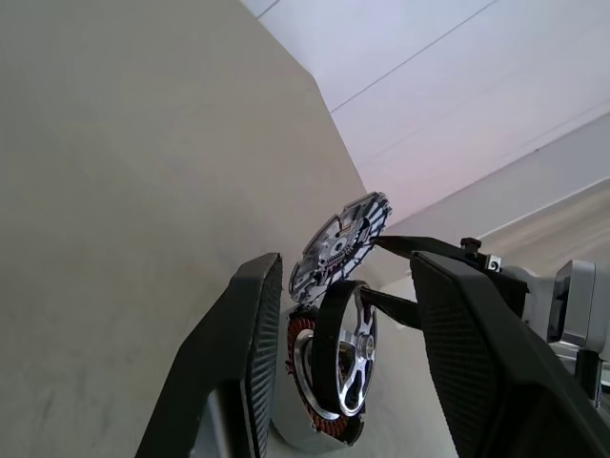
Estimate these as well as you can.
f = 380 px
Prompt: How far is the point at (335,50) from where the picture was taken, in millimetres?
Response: The point at (335,50) sits about 772 mm away.

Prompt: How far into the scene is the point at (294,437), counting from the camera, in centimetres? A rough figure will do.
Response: 22 cm.

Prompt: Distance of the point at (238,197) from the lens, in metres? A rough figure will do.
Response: About 0.31 m from the camera.

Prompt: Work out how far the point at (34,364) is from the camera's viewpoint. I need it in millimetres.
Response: Maybe 136 mm.

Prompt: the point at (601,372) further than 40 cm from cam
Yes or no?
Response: no

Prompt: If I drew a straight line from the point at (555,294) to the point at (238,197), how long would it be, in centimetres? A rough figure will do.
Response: About 23 cm apart.

